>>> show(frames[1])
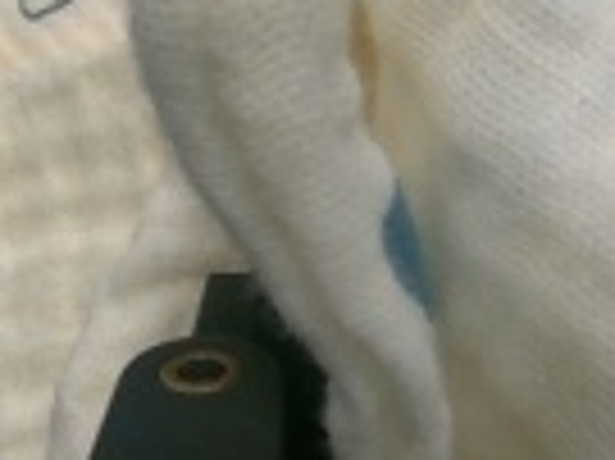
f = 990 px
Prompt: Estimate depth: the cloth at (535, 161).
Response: ~2.6 inches

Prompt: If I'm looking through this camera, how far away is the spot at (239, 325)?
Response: ~3.6 inches

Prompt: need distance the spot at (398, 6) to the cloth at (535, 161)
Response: ~0.6 inches

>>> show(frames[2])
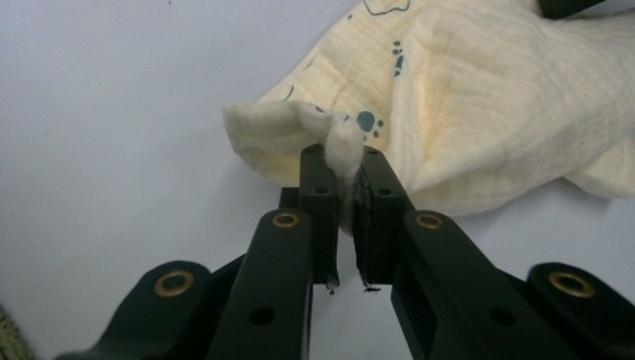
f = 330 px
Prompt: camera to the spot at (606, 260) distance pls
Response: ~6.6 inches

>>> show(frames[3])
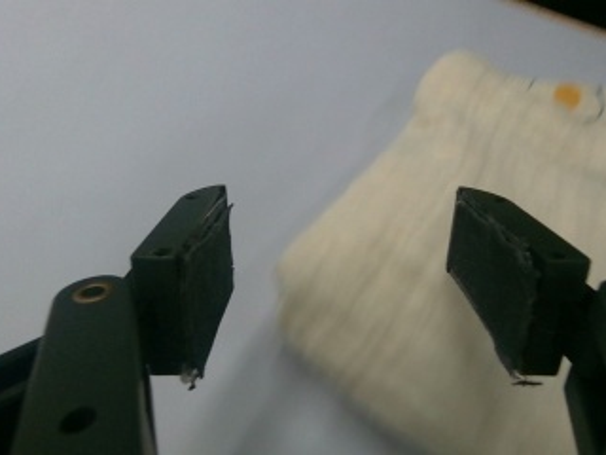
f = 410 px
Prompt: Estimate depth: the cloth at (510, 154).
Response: ~6.6 inches

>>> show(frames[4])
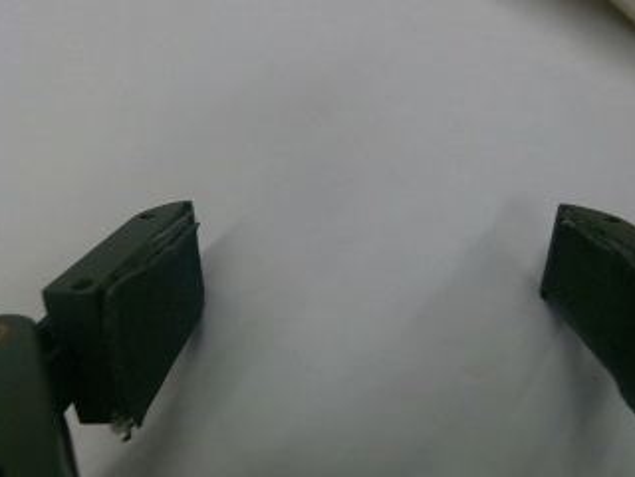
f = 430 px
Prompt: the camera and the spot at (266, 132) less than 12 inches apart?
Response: yep

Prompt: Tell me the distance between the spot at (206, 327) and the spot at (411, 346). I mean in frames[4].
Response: ~1.9 inches

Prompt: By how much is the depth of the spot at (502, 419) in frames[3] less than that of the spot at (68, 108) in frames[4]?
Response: 1.0 inches

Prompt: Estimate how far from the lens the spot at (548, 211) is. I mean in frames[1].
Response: ~2.6 inches

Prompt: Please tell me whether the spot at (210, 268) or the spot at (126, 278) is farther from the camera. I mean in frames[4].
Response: the spot at (210, 268)

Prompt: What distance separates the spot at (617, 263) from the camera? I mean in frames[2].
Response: ~6.6 inches

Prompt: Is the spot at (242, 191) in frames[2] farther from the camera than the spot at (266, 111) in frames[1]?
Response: yep

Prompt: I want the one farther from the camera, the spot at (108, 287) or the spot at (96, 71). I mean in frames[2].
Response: the spot at (96, 71)

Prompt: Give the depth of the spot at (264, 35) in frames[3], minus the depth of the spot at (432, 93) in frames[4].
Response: 3.5 inches

